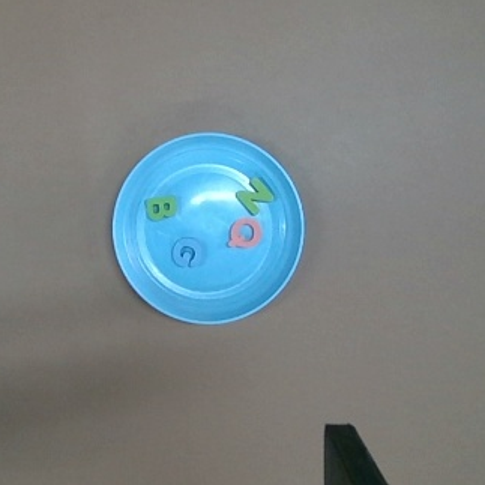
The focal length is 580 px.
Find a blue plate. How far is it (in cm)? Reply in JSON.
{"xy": [209, 215], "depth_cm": 62.2}
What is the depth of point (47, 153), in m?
0.629
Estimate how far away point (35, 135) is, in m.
0.629
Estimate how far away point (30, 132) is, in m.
0.629
